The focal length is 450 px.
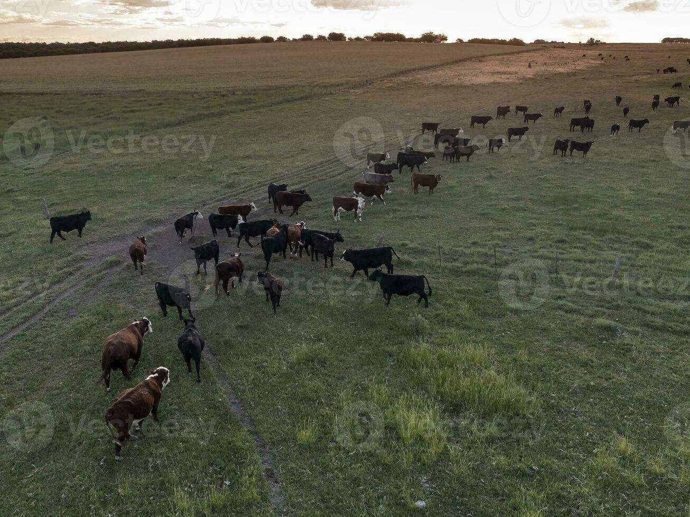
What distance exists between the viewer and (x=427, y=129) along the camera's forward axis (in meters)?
35.1

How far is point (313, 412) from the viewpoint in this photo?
28.1ft

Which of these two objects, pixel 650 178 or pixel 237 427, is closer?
pixel 237 427

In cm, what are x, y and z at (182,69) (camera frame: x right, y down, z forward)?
(-2783, -3246, 7598)

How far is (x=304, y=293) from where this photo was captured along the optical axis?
1322cm

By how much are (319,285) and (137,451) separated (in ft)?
23.3

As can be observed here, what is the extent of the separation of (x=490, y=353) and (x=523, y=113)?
1398 inches

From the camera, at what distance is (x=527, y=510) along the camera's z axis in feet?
21.5

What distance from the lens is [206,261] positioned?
14665 millimetres

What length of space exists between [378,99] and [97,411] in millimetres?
44959

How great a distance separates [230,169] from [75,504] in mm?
22269

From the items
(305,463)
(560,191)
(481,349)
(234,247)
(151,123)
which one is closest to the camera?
(305,463)

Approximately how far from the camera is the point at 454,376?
30.4 ft

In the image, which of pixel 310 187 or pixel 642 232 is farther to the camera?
pixel 310 187

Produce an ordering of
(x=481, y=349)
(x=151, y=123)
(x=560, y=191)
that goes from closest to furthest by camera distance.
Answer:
(x=481, y=349)
(x=560, y=191)
(x=151, y=123)

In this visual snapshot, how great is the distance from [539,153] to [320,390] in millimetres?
26127

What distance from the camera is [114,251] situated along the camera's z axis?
16265 mm

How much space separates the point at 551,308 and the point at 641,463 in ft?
17.9

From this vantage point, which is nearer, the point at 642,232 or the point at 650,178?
the point at 642,232

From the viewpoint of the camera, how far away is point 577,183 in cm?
2345

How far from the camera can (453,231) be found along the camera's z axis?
59.4 ft

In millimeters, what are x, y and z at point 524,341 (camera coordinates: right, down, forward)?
(4325, 1994, 10907)

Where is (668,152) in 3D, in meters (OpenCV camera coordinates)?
(20.20, -6.65, 28.48)
